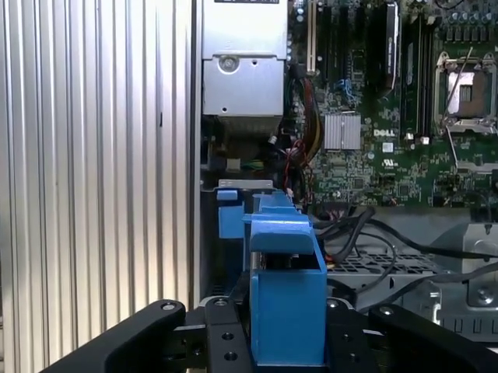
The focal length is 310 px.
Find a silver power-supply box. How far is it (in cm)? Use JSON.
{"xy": [244, 34], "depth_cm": 23.5}
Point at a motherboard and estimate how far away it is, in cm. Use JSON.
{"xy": [403, 130], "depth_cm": 37.6}
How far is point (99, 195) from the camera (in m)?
0.40
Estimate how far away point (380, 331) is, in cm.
10.7
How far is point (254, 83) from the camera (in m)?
0.24
